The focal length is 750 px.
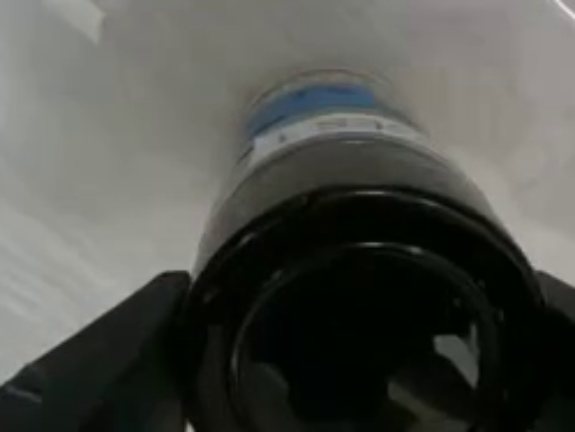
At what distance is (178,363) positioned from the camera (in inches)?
3.56

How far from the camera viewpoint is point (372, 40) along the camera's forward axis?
0.18 meters

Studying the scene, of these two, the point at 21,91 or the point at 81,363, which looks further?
the point at 21,91

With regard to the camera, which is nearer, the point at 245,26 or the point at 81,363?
the point at 81,363

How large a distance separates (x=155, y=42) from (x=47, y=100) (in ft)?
0.10

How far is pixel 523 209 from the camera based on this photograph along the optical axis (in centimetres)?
19.2

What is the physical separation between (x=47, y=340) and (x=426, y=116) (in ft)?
0.38

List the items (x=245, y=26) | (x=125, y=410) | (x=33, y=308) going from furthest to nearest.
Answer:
(x=33, y=308)
(x=245, y=26)
(x=125, y=410)

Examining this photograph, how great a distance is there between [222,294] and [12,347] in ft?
0.46

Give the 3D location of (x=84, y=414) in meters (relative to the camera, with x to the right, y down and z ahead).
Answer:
(-0.018, 0.017, 0.067)

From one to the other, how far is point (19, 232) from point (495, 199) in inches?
4.79

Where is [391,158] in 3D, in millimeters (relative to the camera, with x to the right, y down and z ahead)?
(13, -7, 96)

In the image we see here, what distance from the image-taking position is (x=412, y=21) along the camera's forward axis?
0.578ft

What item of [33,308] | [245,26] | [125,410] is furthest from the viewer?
[33,308]

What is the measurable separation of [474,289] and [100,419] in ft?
0.14

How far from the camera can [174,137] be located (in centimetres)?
18.5

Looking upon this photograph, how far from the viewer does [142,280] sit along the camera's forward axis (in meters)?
0.20

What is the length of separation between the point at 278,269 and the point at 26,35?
122 millimetres

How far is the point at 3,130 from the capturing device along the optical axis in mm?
184

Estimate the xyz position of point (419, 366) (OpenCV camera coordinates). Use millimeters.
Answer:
(15, 17, 86)

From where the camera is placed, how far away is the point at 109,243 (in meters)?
0.19

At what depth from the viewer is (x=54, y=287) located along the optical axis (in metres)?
0.20
